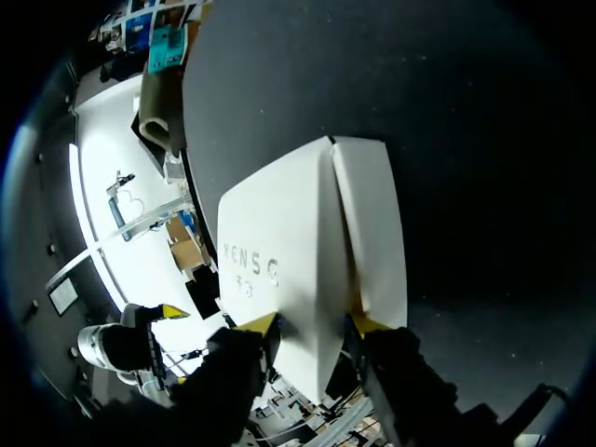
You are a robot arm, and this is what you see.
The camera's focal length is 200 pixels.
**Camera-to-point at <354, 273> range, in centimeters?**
9.5

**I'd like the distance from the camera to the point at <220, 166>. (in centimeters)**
31.7

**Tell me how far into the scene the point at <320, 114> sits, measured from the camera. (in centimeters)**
11.3

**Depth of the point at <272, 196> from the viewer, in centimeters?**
11.5

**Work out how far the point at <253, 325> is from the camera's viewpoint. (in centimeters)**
9.1

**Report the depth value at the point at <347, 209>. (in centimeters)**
8.4

